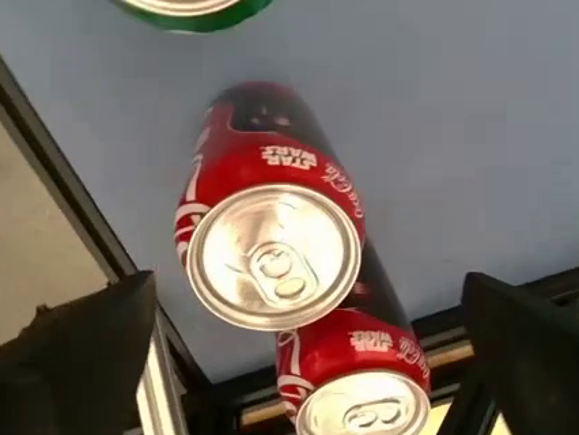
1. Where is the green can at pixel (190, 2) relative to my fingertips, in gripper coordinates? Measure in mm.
30 mm to the left, then 67 mm up, then 16 mm forward
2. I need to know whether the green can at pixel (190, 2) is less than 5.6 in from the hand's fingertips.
Yes
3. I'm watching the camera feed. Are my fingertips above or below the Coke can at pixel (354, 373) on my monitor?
Above
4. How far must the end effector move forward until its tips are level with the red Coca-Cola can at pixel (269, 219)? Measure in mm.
About 25 mm
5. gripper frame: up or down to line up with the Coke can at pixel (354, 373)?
Down
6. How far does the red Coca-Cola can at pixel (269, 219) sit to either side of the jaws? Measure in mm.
12 mm to the left
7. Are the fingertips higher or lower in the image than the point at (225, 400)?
Higher
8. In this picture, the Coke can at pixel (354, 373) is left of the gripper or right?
Right
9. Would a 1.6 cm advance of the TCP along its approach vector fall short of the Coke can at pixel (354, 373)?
Yes
